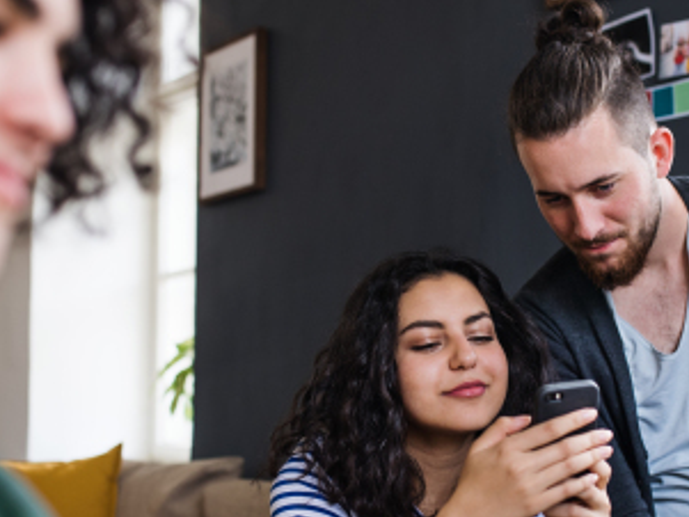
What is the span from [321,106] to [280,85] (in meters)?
0.26

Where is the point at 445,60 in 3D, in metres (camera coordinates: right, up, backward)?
(0.26, 0.51, -2.71)

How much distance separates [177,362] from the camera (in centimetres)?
439

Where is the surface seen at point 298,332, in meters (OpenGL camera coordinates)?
(-0.14, -0.22, -3.15)

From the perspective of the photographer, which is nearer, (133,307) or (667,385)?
(667,385)

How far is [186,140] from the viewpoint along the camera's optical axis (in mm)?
4423

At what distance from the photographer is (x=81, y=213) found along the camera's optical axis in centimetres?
68

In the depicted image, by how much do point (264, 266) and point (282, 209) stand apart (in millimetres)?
196

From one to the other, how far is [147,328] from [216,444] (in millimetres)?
1426

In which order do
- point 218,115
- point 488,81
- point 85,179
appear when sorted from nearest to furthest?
point 85,179, point 488,81, point 218,115

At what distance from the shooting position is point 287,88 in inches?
132

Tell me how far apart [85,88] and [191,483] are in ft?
8.31

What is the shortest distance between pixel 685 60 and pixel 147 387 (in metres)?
3.32

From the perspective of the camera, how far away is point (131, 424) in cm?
479

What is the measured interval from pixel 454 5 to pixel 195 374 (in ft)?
5.36

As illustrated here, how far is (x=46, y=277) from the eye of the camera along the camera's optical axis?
186 inches

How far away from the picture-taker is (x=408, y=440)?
159 centimetres

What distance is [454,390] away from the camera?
4.98ft

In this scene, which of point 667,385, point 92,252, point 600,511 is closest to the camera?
point 600,511

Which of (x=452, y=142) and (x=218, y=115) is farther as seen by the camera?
(x=218, y=115)

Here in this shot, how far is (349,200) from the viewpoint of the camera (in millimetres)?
3021

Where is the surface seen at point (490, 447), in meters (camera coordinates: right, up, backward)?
(0.19, -0.24, -1.30)

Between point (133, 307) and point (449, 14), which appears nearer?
point (449, 14)
